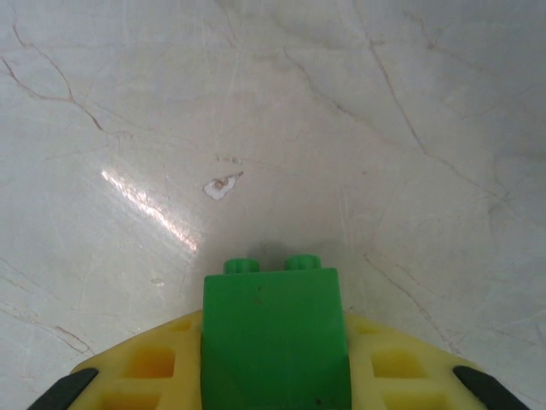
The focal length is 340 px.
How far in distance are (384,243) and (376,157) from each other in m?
0.02

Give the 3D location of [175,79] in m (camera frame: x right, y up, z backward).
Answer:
(-0.025, 0.034, -0.089)

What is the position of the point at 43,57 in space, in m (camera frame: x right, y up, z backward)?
(-0.062, 0.041, -0.092)

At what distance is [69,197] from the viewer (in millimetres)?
99

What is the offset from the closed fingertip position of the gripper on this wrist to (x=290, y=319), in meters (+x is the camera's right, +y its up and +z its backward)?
(0.003, 0.012, 0.023)

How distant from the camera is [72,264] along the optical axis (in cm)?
10.3

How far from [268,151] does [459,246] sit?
57 mm

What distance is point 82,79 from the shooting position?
0.301 ft

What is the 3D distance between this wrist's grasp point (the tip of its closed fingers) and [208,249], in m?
0.03

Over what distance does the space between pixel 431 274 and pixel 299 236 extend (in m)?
0.04

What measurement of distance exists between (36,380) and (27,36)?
10.8 centimetres

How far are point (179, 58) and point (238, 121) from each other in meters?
0.02

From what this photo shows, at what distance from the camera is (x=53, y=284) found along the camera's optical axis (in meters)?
0.10

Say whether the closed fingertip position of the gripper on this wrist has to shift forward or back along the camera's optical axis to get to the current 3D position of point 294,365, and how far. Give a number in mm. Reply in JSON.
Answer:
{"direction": "back", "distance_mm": 26}

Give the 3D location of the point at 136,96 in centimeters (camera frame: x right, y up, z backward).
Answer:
(-3.6, 3.0, -9.1)

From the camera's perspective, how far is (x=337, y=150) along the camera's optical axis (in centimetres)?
8.8

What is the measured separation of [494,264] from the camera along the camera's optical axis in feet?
0.29

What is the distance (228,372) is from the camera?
6.2cm

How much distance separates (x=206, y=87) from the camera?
0.09 metres

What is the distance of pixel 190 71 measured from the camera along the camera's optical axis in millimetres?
88

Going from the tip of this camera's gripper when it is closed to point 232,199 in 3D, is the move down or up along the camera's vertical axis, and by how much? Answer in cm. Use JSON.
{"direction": "up", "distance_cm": 3.7}

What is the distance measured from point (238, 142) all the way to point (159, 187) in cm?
2.6
